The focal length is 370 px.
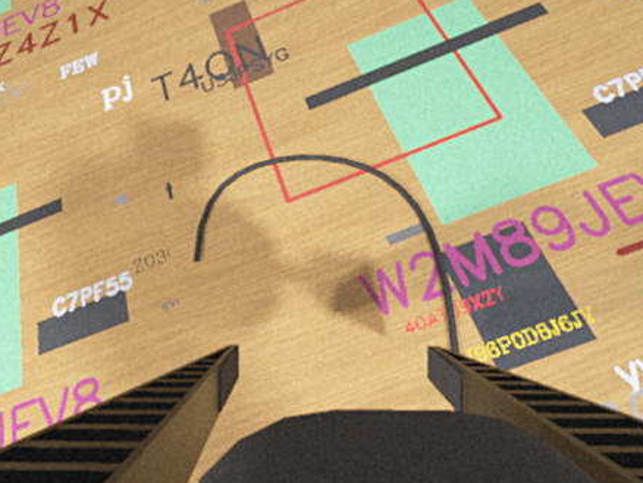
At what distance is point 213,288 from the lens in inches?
8.33

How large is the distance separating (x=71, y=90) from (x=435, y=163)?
0.915 ft

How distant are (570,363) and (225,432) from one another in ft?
0.545

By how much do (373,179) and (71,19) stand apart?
30.5 cm

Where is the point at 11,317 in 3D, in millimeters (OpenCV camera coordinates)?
(-193, 48, 223)

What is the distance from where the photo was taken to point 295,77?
0.254 metres

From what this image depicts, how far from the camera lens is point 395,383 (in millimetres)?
183

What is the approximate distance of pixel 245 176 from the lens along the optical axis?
23.3 cm

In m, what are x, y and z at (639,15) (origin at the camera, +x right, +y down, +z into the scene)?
(0.189, -0.135, 0.232)

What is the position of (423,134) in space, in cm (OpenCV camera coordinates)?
(6.1, -6.4, 22.6)

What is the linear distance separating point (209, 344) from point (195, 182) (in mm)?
103

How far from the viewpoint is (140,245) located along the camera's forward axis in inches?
8.96

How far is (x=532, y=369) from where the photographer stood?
177 mm

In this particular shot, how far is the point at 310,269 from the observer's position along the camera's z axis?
0.207m

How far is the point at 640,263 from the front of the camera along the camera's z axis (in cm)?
18.6

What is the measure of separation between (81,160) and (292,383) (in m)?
0.214

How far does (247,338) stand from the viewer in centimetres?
19.9

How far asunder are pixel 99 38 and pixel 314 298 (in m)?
0.283
